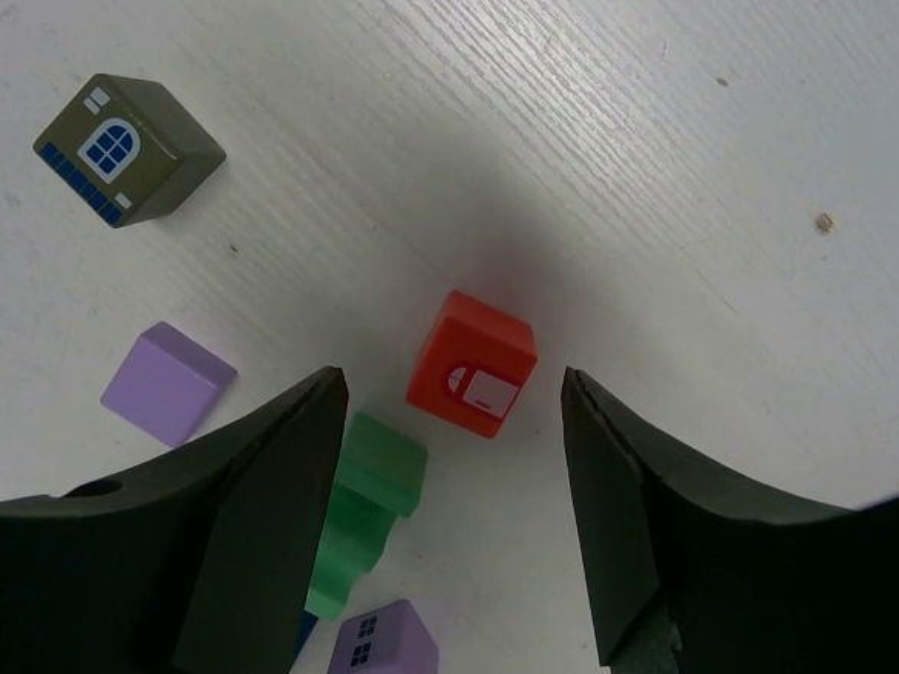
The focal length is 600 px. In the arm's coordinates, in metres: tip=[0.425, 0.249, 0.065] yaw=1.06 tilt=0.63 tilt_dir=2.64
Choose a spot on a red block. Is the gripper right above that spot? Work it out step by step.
Red block: at (475, 363)
Where the gripper would land: (456, 355)
Gap right in the image ≈ 0.005 m
Gap up in the image ≈ -0.003 m
Image right, in the arm's axes = (cos(yaw), sin(yaw)) = (cos(1.06), sin(1.06)) = (0.489, 0.872)
Image up, in the arm's axes = (-sin(yaw), cos(yaw)) = (-0.872, 0.489)
Move = gap right × image right + gap up × image up = 0.005 × (0.489, 0.872) + (-0.003) × (-0.872, 0.489) = (0.005, 0.003) m
Goal = tip + move = (0.425, 0.249) + (0.005, 0.003) = (0.430, 0.252) m
Length of the move = √(0.005² + 0.003²) = 0.006 m
Lined up (within 0.02 m)? 0.006 < 0.02, so yes
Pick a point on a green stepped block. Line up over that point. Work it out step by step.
Green stepped block: at (377, 489)
Where the gripper would land: (456, 355)
Gap right in the image ≈ -0.024 m
Gap up in the image ≈ -0.045 m
Image right, in the arm's axes = (cos(yaw), sin(yaw)) = (cos(1.06), sin(1.06)) = (0.489, 0.872)
Image up, in the arm's axes = (-sin(yaw), cos(yaw)) = (-0.872, 0.489)
Move = gap right × image right + gap up × image up = -0.024 × (0.489, 0.872) + (-0.045) × (-0.872, 0.489) = (0.028, -0.043) m
Goal = tip + move = (0.425, 0.249) + (0.028, -0.043) = (0.453, 0.206) m
Length of the move = √(0.028² + (-0.043)²) = 0.051 m
Lined up to begin with (within 0.02 m)? 0.051 ≥ 0.02, so no
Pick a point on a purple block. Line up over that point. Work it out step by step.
Purple block: at (169, 382)
Where the gripper would land: (456, 355)
Gap right in the image ≈ -0.093 m
Gap up in the image ≈ -0.016 m
Image right, in the arm's axes = (cos(yaw), sin(yaw)) = (cos(1.06), sin(1.06)) = (0.489, 0.872)
Image up, in the arm's axes = (-sin(yaw), cos(yaw)) = (-0.872, 0.489)
Move = gap right × image right + gap up × image up = -0.093 × (0.489, 0.872) + (-0.016) × (-0.872, 0.489) = (-0.032, -0.089) m
Goal = tip + move = (0.425, 0.249) + (-0.032, -0.089) = (0.393, 0.160) m
Length of the move = √((-0.032)² + (-0.089)²) = 0.095 m
Lined up to begin with (within 0.02 m)? 0.095 ≥ 0.02, so no
